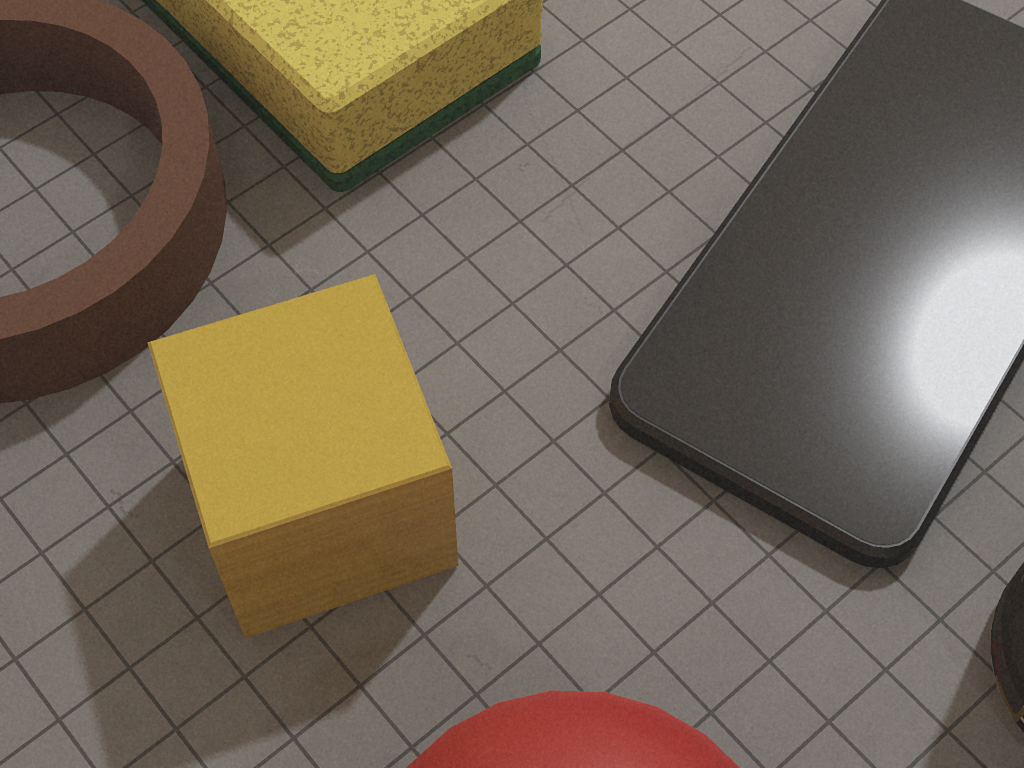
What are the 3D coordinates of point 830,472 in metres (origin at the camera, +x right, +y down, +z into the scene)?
(0.064, 0.018, 0.308)

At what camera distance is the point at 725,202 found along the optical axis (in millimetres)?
351

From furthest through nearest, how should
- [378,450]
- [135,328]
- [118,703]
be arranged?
[135,328] > [118,703] > [378,450]

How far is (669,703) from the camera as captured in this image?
0.292 meters

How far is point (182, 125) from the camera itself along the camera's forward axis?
1.086 ft

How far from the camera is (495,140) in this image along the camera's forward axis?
36.0 centimetres

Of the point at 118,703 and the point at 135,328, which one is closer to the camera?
the point at 118,703

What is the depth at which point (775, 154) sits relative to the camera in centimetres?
34.9

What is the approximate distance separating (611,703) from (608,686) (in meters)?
0.057

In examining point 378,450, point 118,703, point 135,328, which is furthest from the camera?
point 135,328

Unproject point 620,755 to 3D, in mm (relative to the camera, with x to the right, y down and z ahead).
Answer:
(16, 54, 225)

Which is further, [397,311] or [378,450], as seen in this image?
[397,311]

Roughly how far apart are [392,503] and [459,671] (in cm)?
4.3

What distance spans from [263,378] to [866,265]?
136mm

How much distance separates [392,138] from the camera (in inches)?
13.74

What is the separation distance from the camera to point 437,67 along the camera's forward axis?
342 mm

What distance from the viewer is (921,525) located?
30.2 centimetres

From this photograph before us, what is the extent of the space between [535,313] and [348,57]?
0.225 feet

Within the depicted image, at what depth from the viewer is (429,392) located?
0.326 m

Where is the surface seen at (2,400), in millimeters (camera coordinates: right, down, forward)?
(-107, 3, 323)

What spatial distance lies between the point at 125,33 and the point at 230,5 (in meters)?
0.025

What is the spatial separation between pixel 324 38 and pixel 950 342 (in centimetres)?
14.9
